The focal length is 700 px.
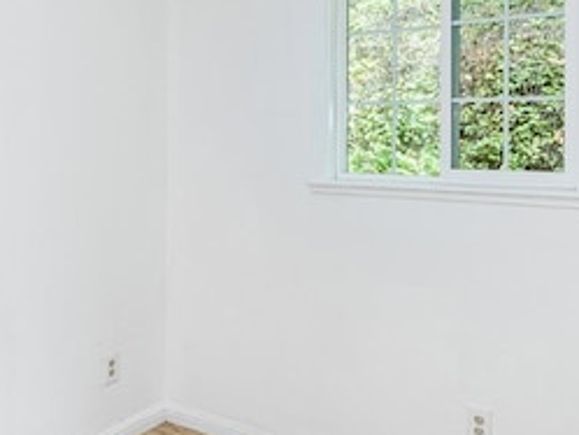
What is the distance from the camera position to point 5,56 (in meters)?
2.26

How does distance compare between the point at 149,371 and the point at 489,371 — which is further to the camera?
the point at 149,371

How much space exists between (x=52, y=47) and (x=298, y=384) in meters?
1.58

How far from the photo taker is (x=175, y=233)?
3078 millimetres

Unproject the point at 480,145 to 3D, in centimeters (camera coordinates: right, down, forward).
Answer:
(63, -26, 243)

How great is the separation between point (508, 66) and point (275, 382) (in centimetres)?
148

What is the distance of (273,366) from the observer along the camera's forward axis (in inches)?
113

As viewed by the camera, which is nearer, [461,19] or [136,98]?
[461,19]

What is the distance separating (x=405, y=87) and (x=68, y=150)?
126cm

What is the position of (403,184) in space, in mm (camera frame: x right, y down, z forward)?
(386, -125, 2491)

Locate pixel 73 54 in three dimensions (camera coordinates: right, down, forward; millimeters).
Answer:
(-816, -614, 2514)

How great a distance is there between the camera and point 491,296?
2.39 metres

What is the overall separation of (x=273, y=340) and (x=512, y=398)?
903 mm

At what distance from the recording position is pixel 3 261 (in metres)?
2.34

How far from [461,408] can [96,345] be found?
53.5 inches

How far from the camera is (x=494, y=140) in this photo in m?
2.40

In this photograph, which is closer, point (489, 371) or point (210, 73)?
point (489, 371)

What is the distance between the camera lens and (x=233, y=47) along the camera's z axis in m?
2.79

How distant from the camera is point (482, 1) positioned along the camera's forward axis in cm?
235

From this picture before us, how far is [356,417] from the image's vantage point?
2701 millimetres

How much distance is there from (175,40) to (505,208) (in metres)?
1.53
